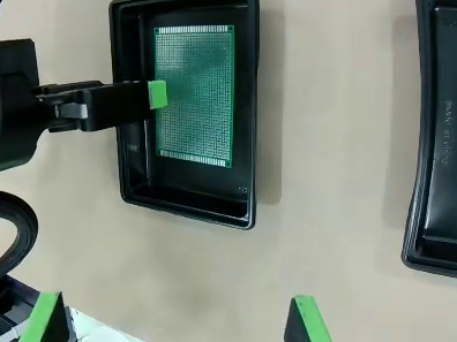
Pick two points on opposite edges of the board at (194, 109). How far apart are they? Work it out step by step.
Real size: about 12.0 cm
Edges: (194, 25), (194, 161)
Size in pixels = 161 - 25 = 136 px
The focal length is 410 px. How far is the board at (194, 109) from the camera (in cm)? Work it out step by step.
Depth = focal length * real size / size in pixels = 410 * 12.0 / 136 = 36.2 cm
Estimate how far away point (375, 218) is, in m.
0.288
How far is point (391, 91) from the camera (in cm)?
25.5
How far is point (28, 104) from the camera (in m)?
0.251
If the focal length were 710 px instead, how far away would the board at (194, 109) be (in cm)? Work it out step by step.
Depth = focal length * real size / size in pixels = 710 * 12.0 / 136 = 62.6 cm
